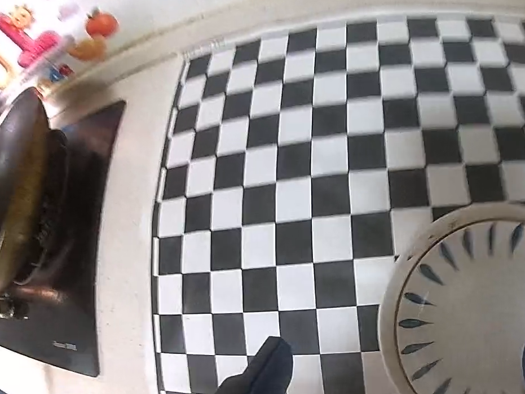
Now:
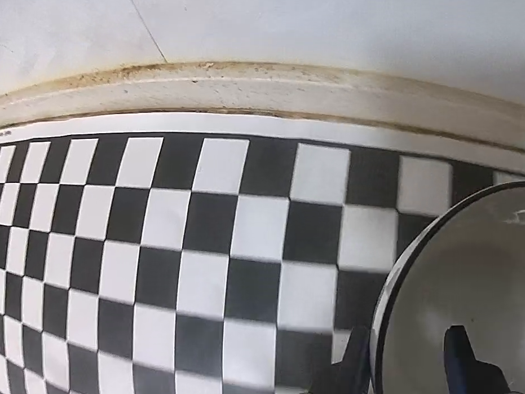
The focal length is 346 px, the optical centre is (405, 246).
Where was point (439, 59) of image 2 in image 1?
out of view
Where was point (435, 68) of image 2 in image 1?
out of view
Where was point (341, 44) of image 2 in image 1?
out of view
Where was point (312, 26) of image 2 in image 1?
out of view
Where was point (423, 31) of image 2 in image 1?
out of view
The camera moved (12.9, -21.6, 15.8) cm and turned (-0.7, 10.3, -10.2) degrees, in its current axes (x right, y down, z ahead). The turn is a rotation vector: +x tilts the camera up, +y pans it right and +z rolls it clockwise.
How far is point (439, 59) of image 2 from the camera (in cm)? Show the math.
In image 1: out of view, so can't triangulate
Depth by eye ≈ 20.7 cm
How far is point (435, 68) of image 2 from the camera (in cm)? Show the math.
In image 1: out of view, so can't triangulate
Depth by eye ≈ 21.7 cm
